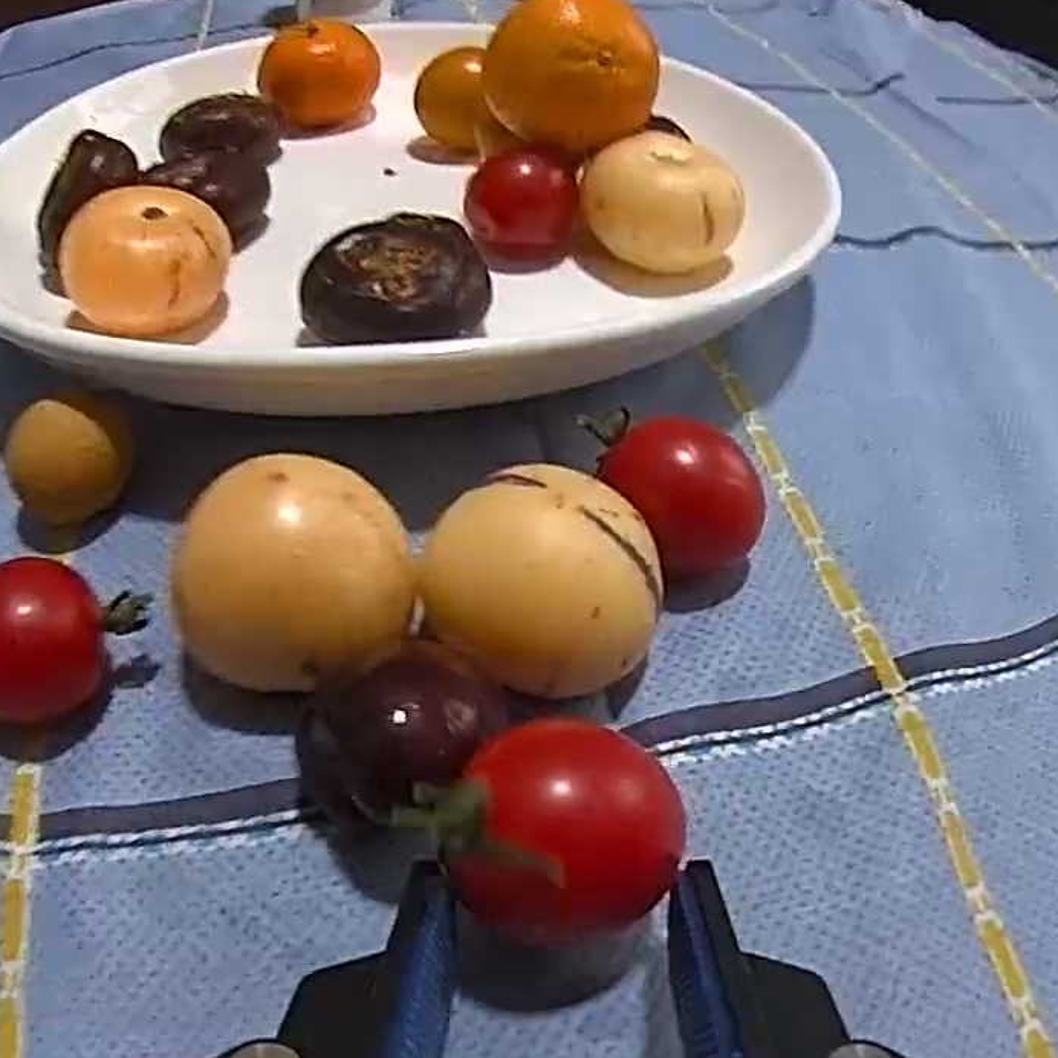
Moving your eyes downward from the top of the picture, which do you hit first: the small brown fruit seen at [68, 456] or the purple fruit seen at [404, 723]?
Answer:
the small brown fruit
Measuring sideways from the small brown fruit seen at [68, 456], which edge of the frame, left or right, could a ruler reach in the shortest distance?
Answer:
left
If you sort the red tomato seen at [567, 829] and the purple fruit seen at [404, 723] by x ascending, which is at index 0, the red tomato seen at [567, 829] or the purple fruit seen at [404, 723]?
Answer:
the purple fruit
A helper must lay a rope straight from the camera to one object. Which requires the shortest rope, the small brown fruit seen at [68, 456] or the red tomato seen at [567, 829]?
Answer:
the red tomato
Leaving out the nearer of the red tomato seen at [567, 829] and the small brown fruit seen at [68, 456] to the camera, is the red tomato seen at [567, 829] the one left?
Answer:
no
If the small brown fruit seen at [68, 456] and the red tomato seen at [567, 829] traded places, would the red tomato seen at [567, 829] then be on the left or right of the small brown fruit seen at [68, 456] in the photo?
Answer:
left
